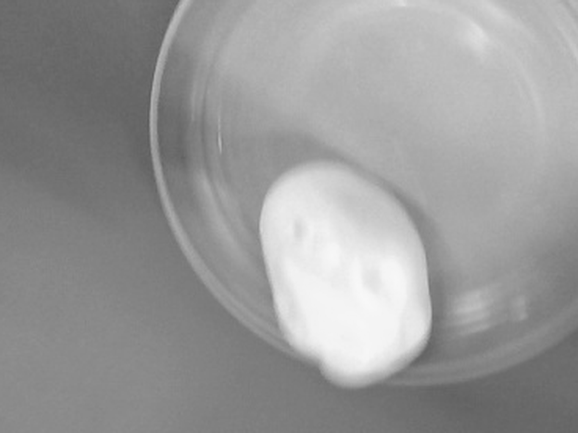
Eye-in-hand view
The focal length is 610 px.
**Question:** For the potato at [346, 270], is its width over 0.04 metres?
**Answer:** Yes

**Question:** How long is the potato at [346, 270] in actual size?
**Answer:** Estimated 0.092 metres.

